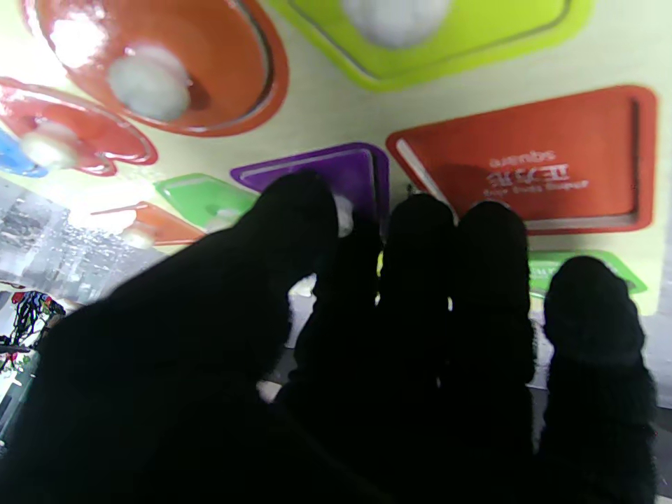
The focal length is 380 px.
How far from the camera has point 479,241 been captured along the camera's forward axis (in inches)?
3.65

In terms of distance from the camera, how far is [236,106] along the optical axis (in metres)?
0.089

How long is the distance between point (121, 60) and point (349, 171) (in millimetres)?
55

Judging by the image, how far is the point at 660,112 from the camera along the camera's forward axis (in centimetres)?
6.2

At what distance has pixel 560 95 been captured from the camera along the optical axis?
0.212 feet

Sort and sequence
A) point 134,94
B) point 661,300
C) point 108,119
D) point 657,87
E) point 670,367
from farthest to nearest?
point 670,367 > point 661,300 > point 108,119 > point 134,94 > point 657,87

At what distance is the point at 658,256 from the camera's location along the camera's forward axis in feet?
0.338

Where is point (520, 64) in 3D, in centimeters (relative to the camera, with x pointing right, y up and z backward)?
(3.1, 3.1, -6.1)

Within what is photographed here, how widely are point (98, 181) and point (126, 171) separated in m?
0.023

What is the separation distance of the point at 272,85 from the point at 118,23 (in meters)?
0.031

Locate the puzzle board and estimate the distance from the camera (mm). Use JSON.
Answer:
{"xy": [344, 111], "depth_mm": 82}

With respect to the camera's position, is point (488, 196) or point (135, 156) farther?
point (135, 156)

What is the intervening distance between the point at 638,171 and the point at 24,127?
169 mm

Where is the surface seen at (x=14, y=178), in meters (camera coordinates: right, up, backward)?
(-0.139, 0.032, -0.172)

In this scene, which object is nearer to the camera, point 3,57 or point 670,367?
point 3,57

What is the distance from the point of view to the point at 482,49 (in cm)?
6.0

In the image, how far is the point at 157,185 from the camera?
0.140 meters

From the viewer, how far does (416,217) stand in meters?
0.100
